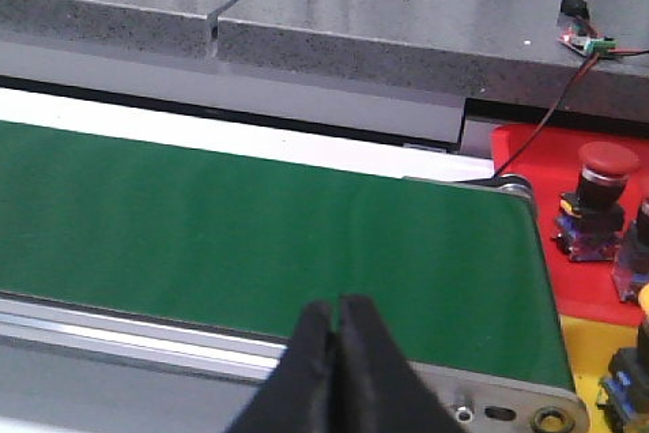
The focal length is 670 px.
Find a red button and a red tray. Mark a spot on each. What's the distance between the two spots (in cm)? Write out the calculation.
Red button: at (612, 159), depth ≈ 42.2 cm
Red tray: at (585, 293), depth ≈ 42.3 cm
Gap in the image plane ≈ 8.5 cm
Depth gap = 42.3 - 42.2 = 0.1 cm
Straight-line distance = √(gap in the image plane² + depth gap²) = √(8.5² + 0.1²) = 8.5 cm
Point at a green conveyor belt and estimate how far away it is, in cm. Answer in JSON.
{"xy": [202, 237], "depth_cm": 32.6}
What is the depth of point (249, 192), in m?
0.368
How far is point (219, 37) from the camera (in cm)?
57.3
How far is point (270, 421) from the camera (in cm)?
7.6
